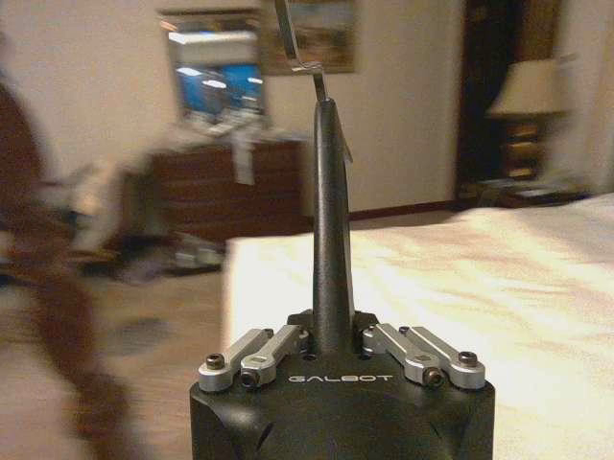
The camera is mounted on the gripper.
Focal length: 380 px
* **farther from lens, the spot at pixel (441,41) or the spot at pixel (165,188):** The spot at pixel (441,41).
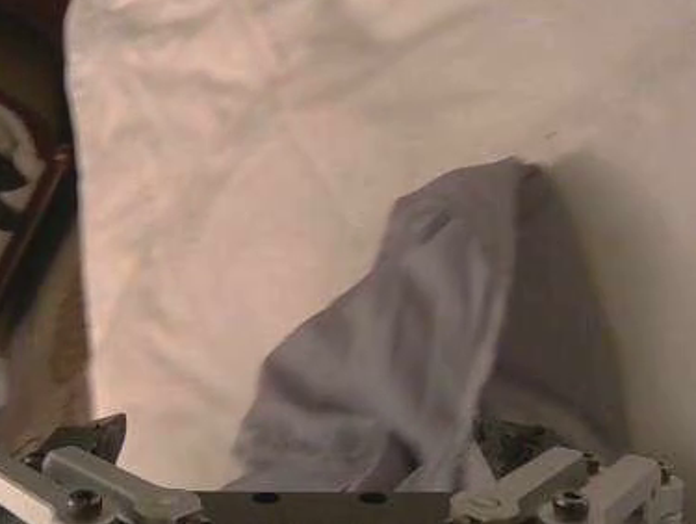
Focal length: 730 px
* **farther from lens, the spot at pixel (631,214) or the spot at pixel (438,151):** The spot at pixel (438,151).
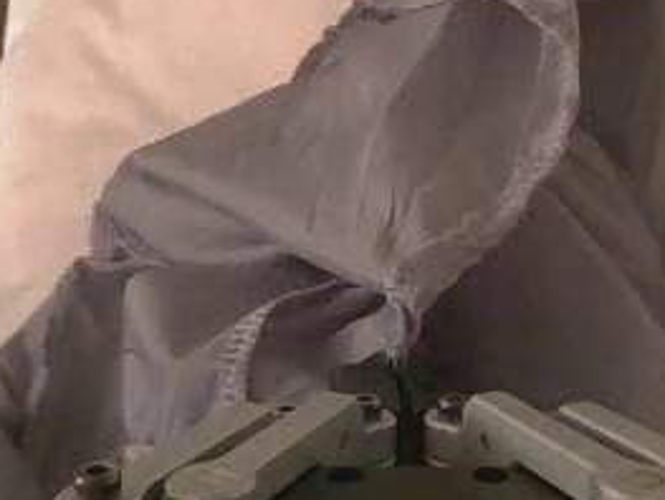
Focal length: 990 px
* **farther from lens, the spot at pixel (18,170) or the spot at pixel (577,165):** The spot at pixel (18,170).
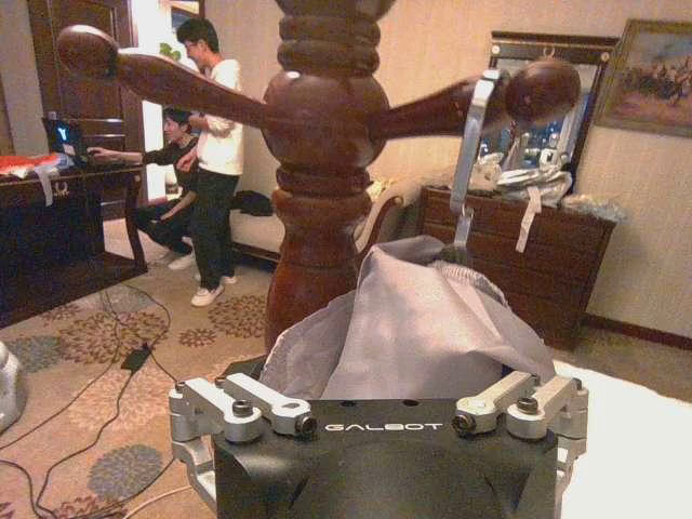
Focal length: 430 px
* **farther from lens, the turned wooden coat stand at (325,162) or the spot at pixel (146,277):** The spot at pixel (146,277).
